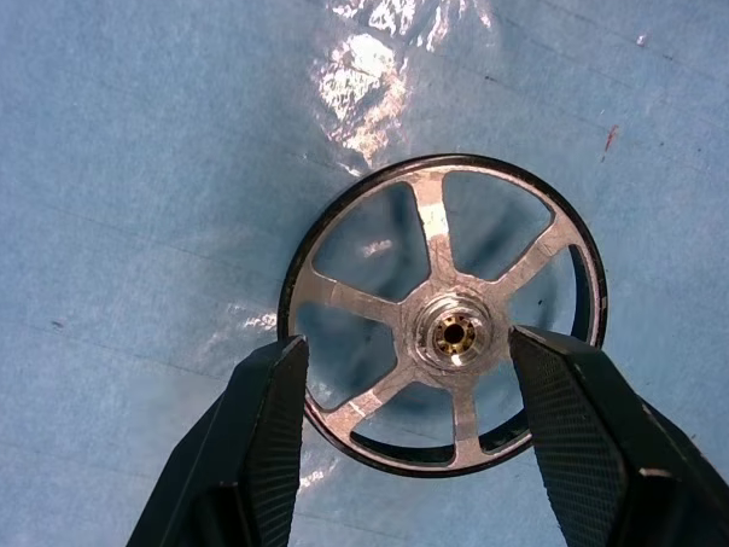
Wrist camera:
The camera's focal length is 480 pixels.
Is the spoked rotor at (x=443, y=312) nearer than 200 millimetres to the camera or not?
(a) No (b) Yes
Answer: b
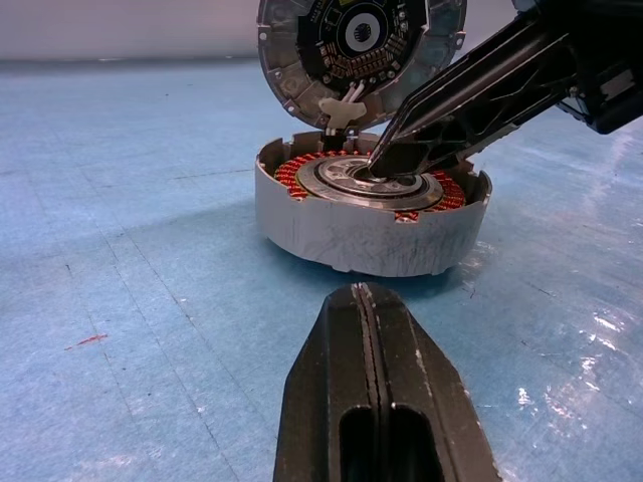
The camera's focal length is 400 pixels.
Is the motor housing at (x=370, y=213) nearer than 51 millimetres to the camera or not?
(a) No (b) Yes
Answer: a
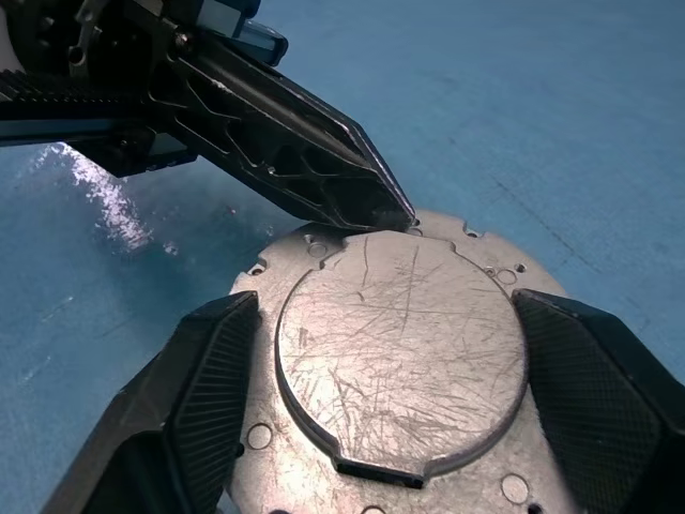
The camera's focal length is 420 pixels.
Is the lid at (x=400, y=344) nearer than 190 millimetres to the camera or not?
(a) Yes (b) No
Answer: a
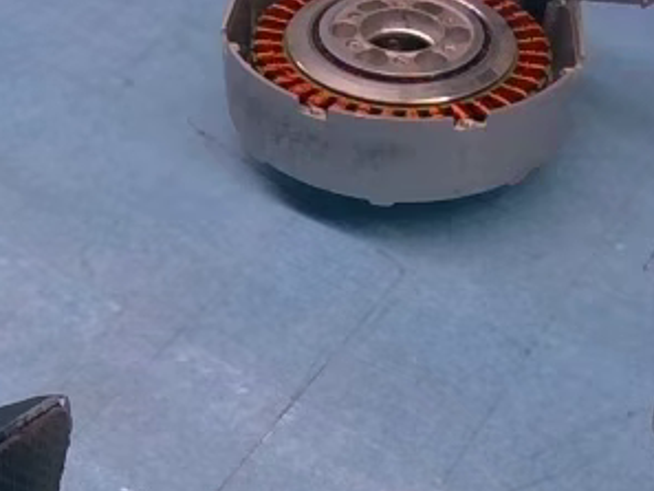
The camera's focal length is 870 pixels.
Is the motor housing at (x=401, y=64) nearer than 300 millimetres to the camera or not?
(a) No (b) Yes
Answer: b
